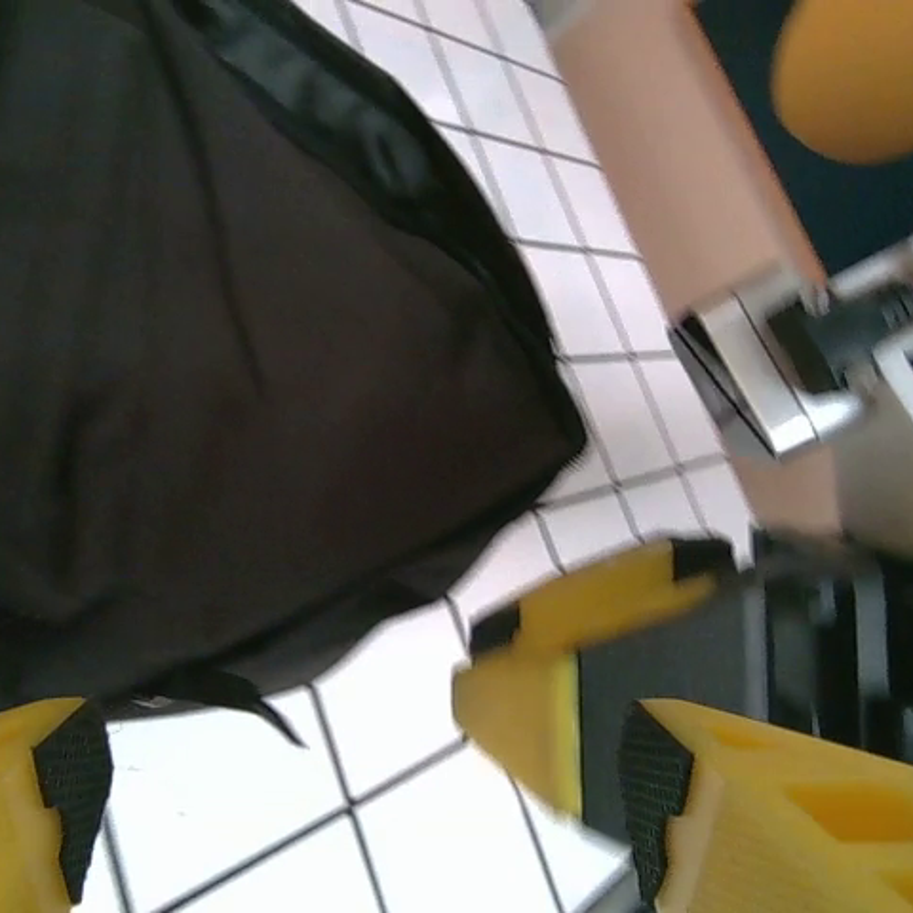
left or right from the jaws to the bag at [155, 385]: left
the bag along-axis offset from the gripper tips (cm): 13.9
